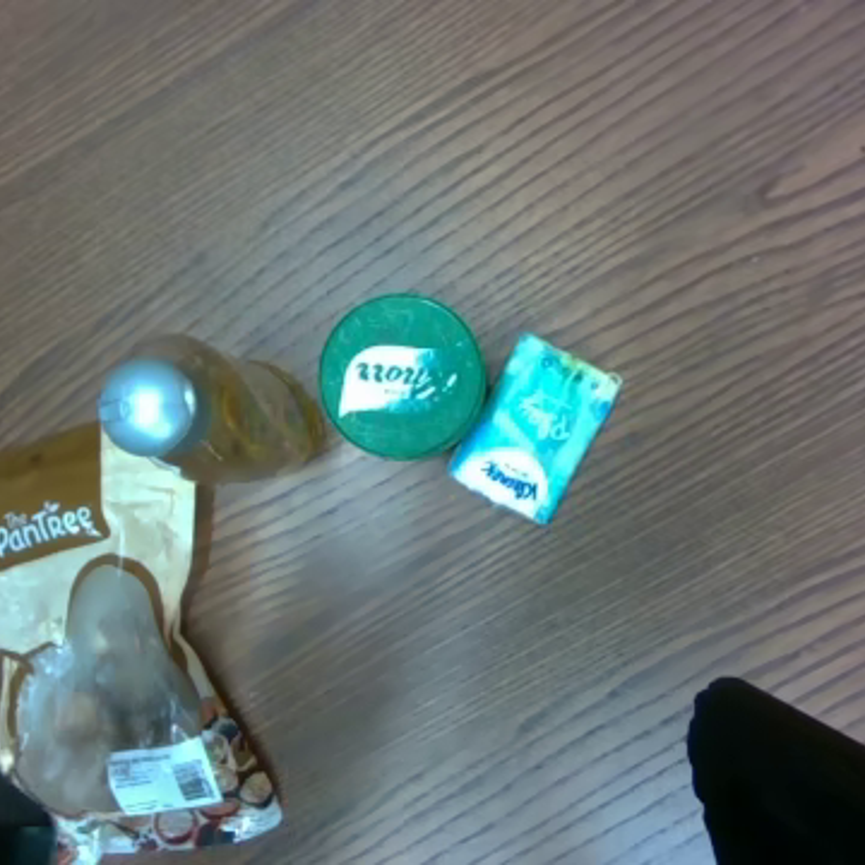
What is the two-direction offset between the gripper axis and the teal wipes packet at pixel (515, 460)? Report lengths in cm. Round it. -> Right: 9 centimetres, then down: 9 centimetres.
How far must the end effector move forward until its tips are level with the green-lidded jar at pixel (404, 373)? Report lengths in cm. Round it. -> 21 centimetres.
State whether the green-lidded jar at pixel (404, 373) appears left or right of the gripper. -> Right.
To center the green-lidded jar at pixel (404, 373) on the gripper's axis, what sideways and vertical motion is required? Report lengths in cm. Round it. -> Right: 3 centimetres, then down: 3 centimetres.
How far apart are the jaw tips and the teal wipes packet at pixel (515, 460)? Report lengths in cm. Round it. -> 27 centimetres.
